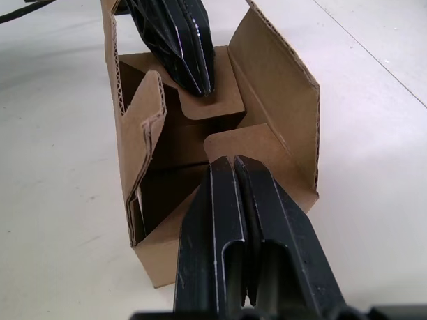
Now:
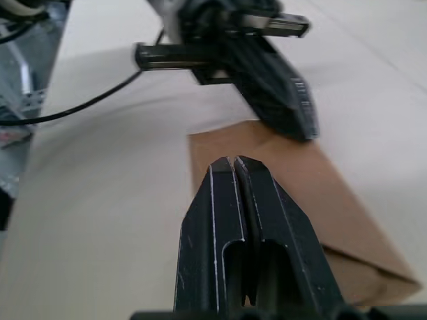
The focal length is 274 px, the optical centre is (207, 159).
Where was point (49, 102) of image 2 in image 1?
out of view
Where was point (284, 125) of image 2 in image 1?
moved
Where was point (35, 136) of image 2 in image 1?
out of view
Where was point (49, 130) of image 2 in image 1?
out of view
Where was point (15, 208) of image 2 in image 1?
out of view
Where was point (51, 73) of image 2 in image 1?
out of view
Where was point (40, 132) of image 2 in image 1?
out of view
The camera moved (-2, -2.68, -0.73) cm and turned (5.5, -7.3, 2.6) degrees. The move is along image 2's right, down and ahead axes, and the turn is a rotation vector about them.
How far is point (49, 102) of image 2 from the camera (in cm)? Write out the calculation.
In image 1: out of view, so can't triangulate
Estimated depth ≈ 29.0 cm
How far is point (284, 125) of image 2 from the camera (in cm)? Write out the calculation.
In image 1: it moved, so can't triangulate
Estimated depth ≈ 14.5 cm
